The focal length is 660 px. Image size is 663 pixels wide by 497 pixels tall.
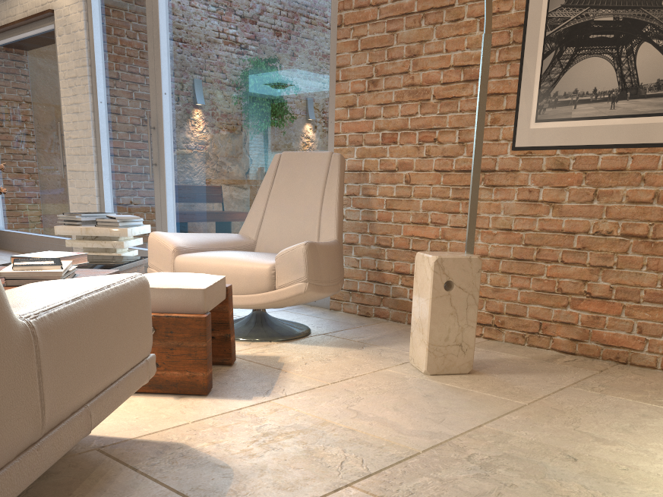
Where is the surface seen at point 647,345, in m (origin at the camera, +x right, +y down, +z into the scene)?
(1.47, 0.45, 3.07)

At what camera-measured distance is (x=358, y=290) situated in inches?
168

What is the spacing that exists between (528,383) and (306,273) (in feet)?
3.70

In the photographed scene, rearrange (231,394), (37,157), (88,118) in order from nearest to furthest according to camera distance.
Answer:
(231,394) → (88,118) → (37,157)

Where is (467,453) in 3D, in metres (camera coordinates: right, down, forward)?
(0.42, 0.62, 1.96)

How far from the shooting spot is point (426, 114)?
3879mm

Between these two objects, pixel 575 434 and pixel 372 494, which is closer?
pixel 372 494

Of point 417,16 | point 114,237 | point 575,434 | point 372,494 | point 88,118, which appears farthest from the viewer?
point 88,118

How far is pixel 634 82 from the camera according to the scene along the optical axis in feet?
10.2

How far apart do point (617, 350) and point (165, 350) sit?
6.96ft

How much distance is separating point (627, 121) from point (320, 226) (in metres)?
1.62

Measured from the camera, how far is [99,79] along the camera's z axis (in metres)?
6.30

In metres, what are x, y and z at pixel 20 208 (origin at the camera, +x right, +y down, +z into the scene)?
(-3.55, -0.44, 7.77)

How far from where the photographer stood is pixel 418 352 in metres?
2.94

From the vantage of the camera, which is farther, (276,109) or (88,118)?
(88,118)

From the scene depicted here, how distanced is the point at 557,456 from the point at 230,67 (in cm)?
397

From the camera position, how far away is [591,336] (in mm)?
3248

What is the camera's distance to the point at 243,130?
16.7 feet

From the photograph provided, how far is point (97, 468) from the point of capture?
5.81 ft

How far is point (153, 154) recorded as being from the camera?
18.9 ft

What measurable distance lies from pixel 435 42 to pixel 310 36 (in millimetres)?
1050

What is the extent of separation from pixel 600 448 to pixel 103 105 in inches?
218

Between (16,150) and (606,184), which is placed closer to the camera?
(606,184)
